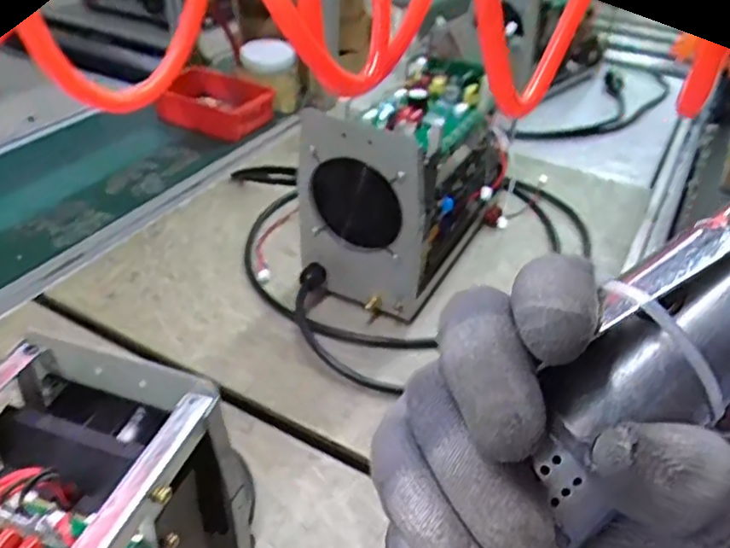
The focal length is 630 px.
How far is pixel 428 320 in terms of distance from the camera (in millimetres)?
762

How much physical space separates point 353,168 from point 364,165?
0.016 m

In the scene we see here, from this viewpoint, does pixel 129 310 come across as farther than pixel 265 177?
No

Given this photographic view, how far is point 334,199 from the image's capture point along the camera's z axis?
0.703 metres

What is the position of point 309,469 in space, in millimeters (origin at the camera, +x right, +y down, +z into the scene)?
(-52, 183, 591)

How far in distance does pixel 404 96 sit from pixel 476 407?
66.5cm

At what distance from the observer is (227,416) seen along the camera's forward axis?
2.070 ft

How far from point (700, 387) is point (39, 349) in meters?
0.354

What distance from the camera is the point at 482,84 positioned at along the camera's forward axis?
79.4cm

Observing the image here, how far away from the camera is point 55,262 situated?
2.766 feet

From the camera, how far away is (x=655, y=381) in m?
0.166

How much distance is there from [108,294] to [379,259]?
0.339 m

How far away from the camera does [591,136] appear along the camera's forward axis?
1210 mm

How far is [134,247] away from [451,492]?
0.781m

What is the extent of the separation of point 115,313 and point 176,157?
1.278 ft

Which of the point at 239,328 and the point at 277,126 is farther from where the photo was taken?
the point at 277,126

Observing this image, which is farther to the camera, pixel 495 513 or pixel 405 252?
pixel 405 252

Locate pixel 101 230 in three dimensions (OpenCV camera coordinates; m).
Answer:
(-0.385, -0.064, 0.923)

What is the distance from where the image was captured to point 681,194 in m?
1.073

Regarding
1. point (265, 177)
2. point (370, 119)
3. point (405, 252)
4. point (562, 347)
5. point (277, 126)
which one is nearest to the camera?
point (562, 347)

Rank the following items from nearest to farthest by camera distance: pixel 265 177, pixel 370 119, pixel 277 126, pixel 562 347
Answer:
1. pixel 562 347
2. pixel 370 119
3. pixel 265 177
4. pixel 277 126

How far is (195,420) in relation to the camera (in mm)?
338

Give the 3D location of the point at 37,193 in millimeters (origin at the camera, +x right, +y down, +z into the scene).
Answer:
(-493, -122, 955)
